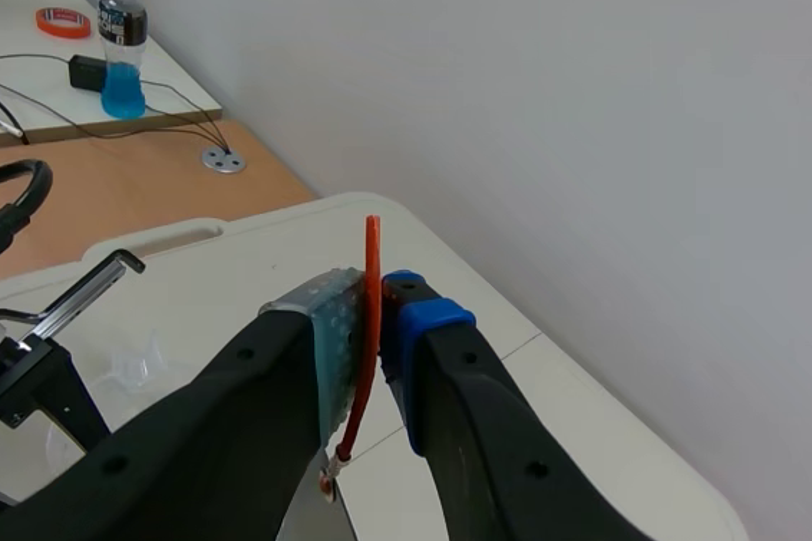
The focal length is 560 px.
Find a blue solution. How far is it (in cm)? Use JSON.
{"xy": [122, 95], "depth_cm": 94.6}
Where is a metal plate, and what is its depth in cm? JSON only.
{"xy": [221, 161], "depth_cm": 97.8}
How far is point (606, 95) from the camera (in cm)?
61.1
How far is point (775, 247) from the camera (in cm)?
54.7
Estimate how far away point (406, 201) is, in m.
0.86
